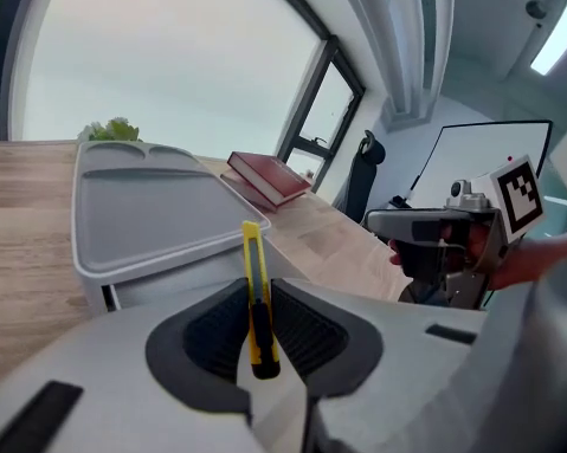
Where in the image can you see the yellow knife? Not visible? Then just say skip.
(253, 270)

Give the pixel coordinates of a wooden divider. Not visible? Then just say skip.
skip

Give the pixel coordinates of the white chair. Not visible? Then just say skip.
skip

